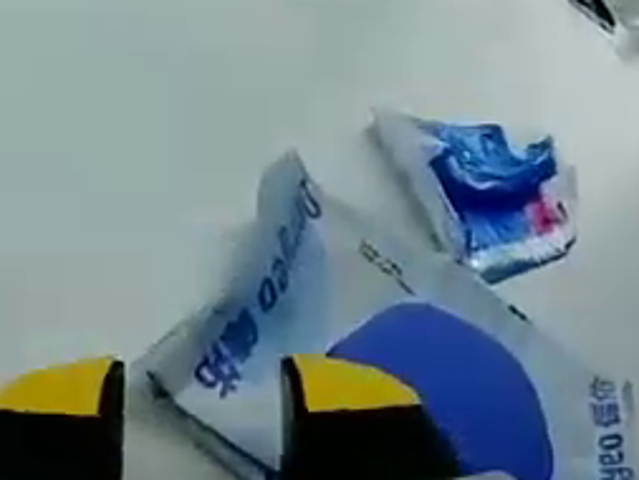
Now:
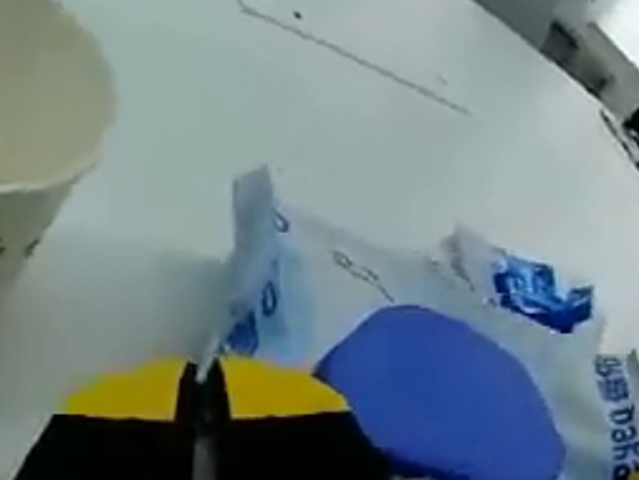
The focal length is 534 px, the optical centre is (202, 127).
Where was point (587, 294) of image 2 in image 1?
[547, 147]
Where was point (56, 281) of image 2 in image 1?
out of view
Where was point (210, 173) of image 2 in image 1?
[60, 139]
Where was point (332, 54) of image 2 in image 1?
out of view
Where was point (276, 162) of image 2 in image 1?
[141, 102]
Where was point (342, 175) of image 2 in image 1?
[227, 93]
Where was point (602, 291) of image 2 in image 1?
[561, 140]
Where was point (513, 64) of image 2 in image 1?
out of view
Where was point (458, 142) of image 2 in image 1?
[362, 19]
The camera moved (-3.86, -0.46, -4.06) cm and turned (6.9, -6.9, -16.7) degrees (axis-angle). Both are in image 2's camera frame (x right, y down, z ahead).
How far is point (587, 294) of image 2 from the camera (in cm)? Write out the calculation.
Same point in image 1: (547, 147)
Lens distortion: too large to triangulate
Depth by eye ≈ 28.7 cm
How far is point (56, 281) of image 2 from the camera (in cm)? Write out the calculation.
Same point in image 1: out of view, so can't triangulate
Depth by eye ≈ 17.5 cm
